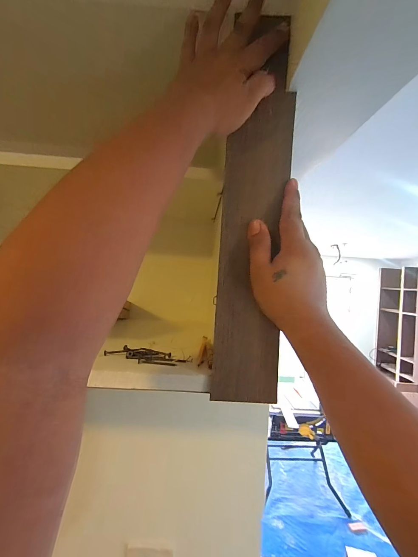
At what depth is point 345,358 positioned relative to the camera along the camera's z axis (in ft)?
0.775

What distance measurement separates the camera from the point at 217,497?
77.7cm

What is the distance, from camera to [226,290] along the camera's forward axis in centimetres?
29.7

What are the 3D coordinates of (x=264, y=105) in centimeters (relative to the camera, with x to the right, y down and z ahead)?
(6.4, -19.9, 29.9)

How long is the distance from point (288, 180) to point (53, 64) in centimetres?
92.0

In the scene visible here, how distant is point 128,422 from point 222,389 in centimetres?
67.1

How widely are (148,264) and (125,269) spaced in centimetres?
47.0

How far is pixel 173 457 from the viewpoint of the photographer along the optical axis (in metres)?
0.821

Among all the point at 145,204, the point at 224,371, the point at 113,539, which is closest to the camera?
the point at 145,204

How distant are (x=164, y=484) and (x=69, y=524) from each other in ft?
0.836

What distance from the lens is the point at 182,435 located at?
0.843 meters

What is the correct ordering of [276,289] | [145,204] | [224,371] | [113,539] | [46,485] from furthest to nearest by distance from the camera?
[113,539], [224,371], [276,289], [145,204], [46,485]

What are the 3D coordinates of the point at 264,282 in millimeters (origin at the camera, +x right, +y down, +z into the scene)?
(57, 5, 265)

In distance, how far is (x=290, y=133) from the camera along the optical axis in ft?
0.980

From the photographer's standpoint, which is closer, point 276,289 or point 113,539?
point 276,289

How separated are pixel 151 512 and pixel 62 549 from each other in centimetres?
22.7

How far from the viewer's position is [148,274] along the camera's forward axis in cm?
64.7

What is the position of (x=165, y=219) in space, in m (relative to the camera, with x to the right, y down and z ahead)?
(-0.108, -0.145, 0.641)

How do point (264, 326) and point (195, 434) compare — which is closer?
point (264, 326)

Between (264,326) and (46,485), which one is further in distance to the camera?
(264,326)

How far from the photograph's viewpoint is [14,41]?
68.8cm

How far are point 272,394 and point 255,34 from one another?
397mm

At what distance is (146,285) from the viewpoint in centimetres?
64.1
